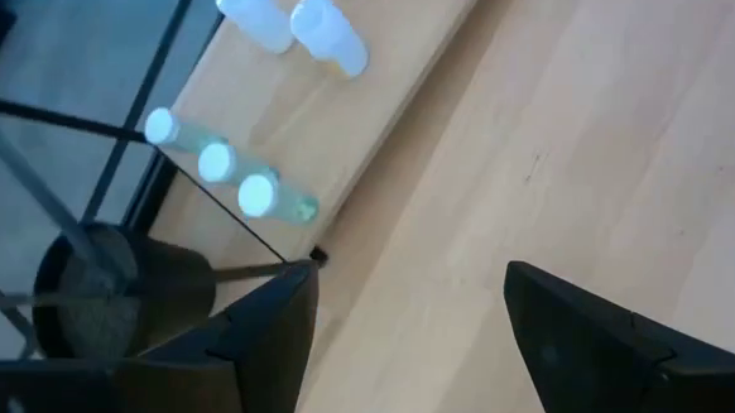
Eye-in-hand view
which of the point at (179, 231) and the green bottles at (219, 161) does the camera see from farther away the point at (179, 231)
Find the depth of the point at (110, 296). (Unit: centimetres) 31.4 centimetres
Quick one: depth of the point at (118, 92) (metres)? 1.797 metres
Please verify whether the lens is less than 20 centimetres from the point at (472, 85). no
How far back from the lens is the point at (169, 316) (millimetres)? 328 millimetres
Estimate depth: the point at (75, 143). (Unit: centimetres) 185.5 centimetres
